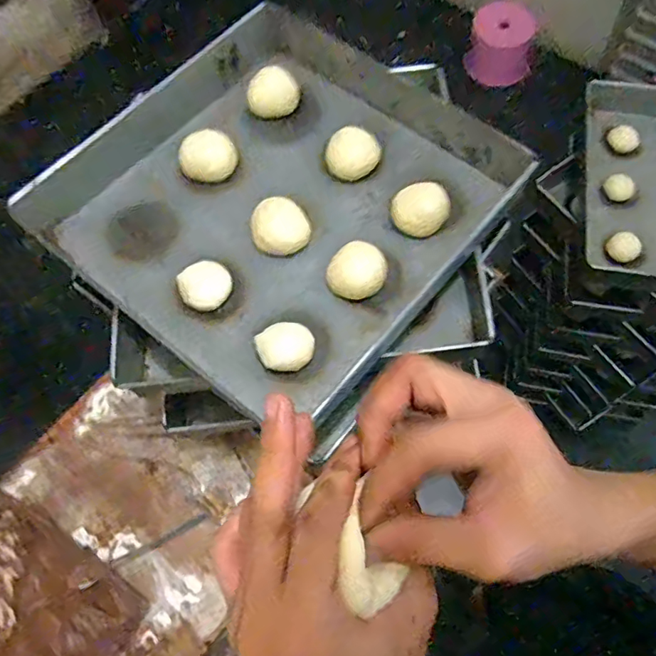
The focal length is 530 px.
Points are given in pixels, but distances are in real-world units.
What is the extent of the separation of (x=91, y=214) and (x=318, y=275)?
0.885 feet

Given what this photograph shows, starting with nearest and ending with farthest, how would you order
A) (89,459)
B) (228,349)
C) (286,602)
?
(286,602) < (228,349) < (89,459)

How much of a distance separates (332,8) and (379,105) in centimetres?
13.7

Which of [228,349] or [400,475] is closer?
[400,475]

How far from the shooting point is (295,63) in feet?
2.450

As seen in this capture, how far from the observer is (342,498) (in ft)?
0.748

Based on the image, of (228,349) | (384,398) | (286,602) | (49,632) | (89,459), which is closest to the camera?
(286,602)

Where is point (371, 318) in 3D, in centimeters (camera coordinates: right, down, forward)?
(4.9, -0.9, 57.4)

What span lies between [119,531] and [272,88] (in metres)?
0.628

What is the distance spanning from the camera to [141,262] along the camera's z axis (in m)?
0.632

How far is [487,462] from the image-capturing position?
0.704ft

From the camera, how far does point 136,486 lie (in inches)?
31.00

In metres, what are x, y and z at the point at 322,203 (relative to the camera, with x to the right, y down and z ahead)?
(-0.003, -0.147, 0.648)

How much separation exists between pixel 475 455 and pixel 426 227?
413 millimetres

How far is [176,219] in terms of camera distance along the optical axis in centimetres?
66.1

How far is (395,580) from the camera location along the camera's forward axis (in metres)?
0.231

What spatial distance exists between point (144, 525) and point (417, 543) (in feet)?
2.092

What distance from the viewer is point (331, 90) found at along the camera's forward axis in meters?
0.713

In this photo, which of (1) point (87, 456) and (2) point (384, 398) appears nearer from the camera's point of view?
(2) point (384, 398)

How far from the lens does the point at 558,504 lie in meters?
0.216

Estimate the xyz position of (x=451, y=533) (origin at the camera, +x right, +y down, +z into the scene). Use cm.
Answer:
(5.5, 9.1, 22.3)

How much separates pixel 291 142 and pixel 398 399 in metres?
0.528

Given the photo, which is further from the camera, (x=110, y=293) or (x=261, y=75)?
(x=261, y=75)
